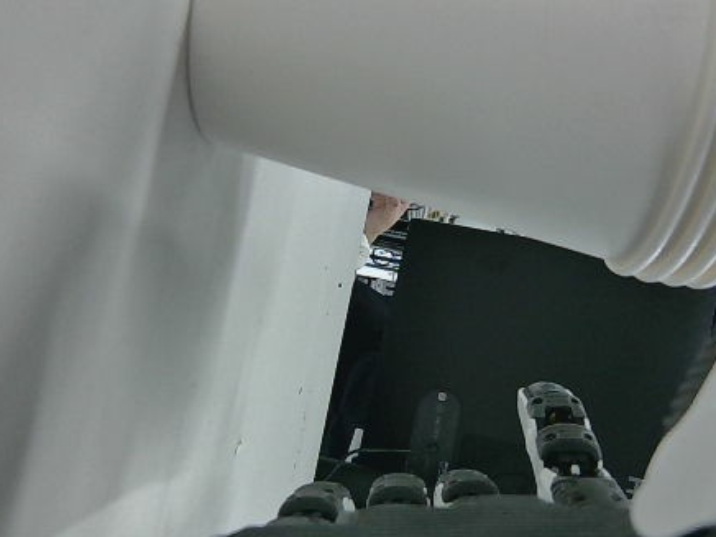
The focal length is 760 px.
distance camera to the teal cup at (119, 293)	Teal cup not found.
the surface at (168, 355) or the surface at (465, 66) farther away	The surface at (168, 355).
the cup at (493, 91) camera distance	148 mm.
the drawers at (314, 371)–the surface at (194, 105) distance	Can't see any drawers.
